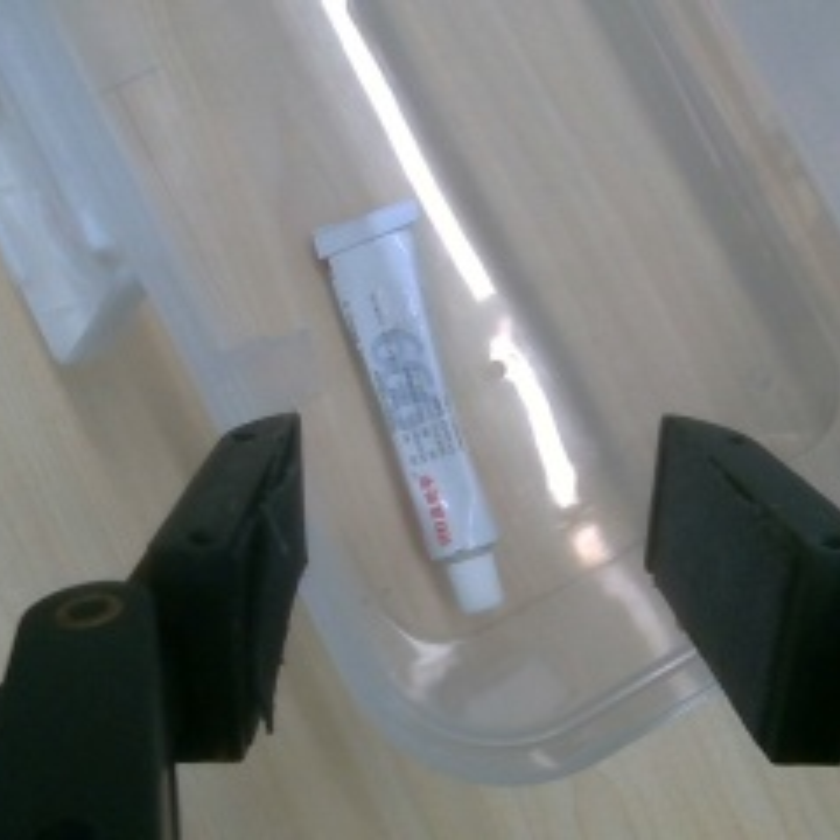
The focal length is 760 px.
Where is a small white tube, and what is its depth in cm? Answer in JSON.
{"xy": [407, 400], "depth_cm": 22.9}
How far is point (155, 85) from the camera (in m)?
0.251
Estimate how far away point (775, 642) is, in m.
0.074
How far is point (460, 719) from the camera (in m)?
0.239
